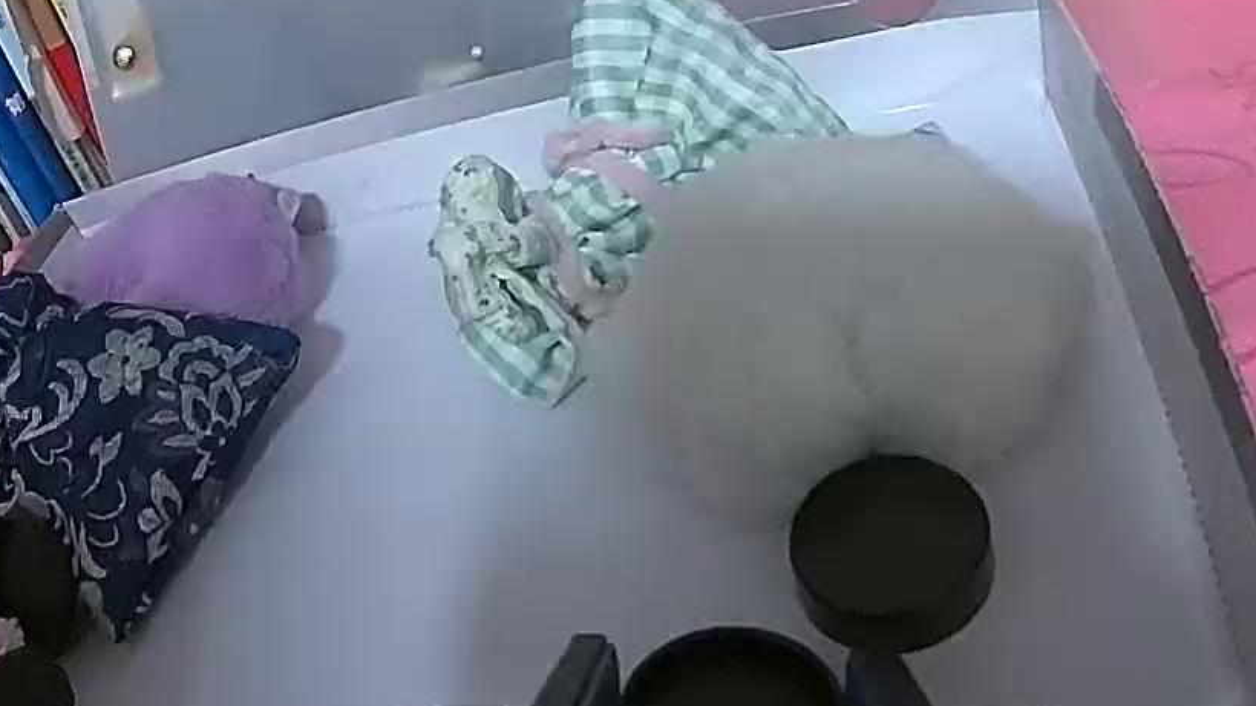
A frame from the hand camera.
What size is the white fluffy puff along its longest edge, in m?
0.09 m.
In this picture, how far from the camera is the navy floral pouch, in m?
0.23 m.
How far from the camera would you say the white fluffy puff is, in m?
0.19 m.
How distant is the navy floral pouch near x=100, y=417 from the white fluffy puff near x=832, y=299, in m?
0.16 m.
